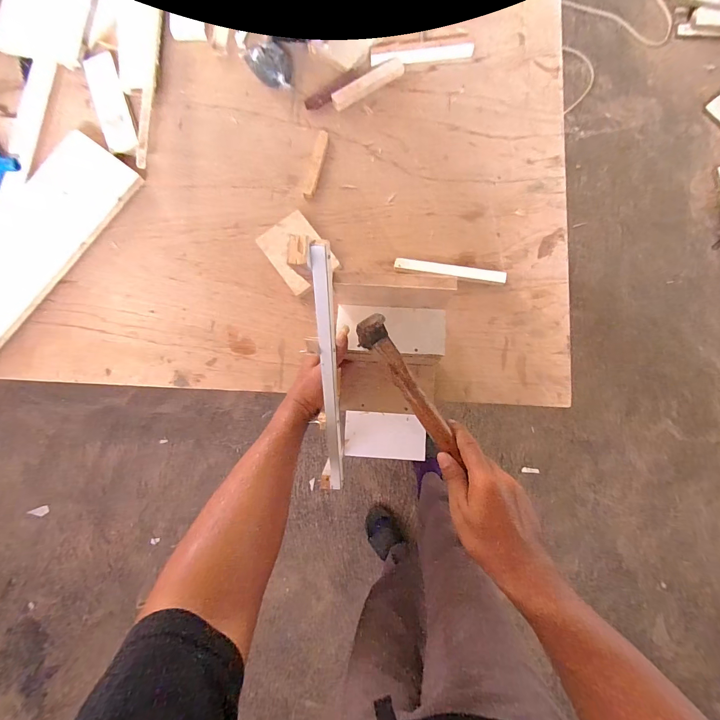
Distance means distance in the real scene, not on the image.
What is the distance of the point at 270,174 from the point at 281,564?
1.177 metres

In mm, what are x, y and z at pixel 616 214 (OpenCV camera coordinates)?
(915, -522, 1258)

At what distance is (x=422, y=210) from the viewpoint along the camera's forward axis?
1.966 ft

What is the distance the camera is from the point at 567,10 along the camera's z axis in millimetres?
1245

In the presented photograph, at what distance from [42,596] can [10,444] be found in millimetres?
532

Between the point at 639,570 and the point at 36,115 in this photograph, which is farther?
the point at 639,570

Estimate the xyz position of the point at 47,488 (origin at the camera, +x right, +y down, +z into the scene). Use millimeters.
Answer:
(-1085, 447, 1222)

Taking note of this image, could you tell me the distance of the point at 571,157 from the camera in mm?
1301

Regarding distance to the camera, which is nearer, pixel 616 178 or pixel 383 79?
pixel 383 79

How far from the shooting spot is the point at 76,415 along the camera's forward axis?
1.206 metres

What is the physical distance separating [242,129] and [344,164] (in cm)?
19.7

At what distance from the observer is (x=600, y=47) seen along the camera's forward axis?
1267 millimetres

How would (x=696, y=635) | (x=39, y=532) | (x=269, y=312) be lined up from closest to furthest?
(x=269, y=312) < (x=696, y=635) < (x=39, y=532)

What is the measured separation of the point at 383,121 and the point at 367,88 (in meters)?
0.066

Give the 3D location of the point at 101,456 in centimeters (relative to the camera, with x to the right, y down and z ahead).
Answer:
(-89.0, 33.2, 121.1)

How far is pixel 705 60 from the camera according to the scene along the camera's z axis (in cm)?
127.2

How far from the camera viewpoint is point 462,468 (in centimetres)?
38.6

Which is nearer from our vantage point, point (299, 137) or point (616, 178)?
point (299, 137)

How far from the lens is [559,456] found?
120.1 cm

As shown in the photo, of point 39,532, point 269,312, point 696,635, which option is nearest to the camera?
point 269,312

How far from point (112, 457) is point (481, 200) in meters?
1.373

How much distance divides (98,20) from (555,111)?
833 millimetres

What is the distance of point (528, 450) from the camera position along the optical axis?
1213mm
